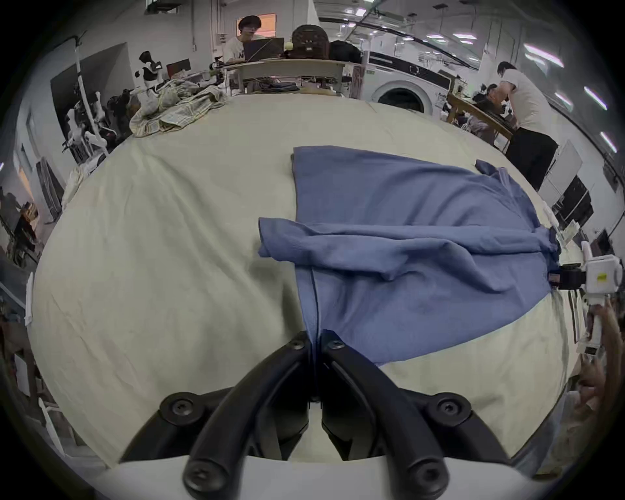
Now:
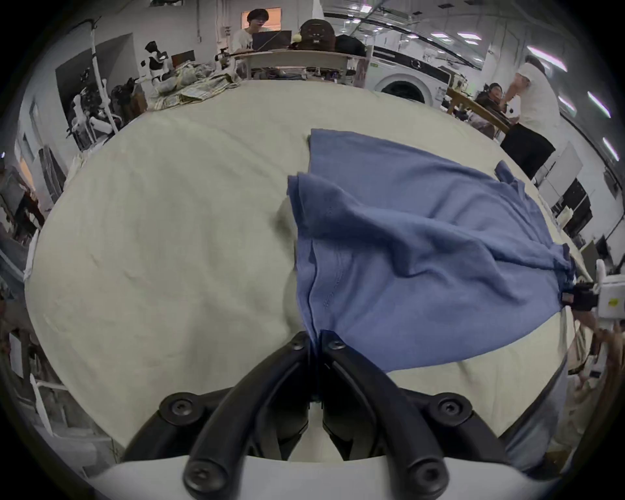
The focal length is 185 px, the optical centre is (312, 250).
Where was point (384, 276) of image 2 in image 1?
hidden
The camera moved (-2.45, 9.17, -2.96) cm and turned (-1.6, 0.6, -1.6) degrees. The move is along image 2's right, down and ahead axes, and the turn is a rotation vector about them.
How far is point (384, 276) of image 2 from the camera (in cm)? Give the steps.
Same point in image 1: hidden, so can't triangulate
Depth ~ 14.5 cm
